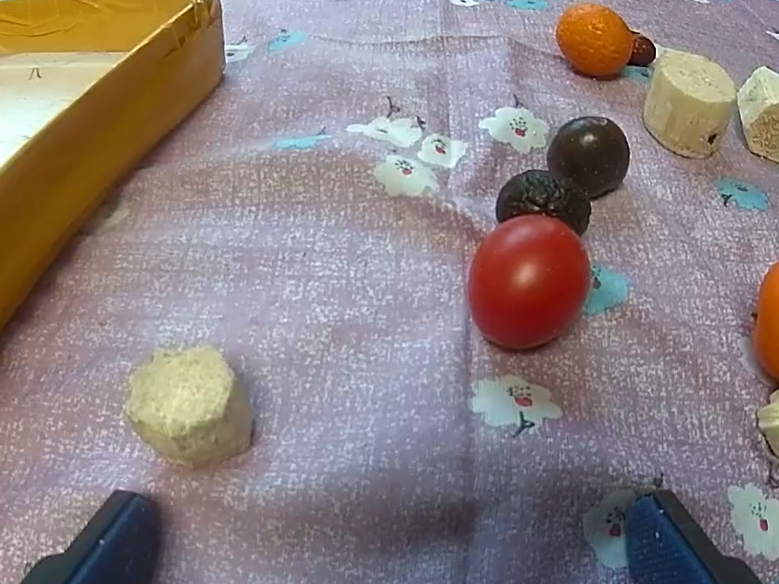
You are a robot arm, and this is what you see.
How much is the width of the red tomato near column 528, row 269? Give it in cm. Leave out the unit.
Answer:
2.9
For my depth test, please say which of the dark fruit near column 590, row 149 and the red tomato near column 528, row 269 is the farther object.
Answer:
dark fruit
